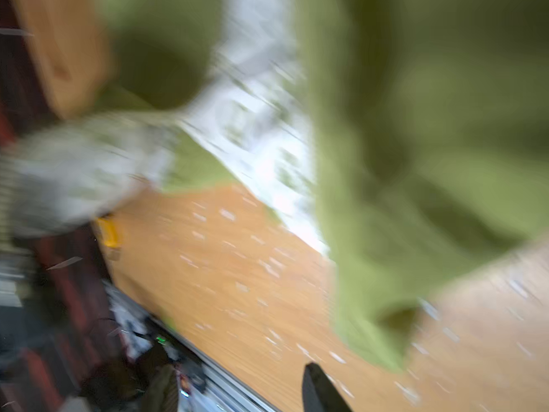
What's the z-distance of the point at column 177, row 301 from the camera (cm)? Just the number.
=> 42.3
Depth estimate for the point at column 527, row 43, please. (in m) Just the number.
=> 0.111
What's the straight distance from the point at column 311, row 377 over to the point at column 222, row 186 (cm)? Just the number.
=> 20.7
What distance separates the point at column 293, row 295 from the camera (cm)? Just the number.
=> 25.5
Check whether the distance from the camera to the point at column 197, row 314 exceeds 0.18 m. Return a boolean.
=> True
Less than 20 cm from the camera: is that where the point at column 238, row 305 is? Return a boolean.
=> False
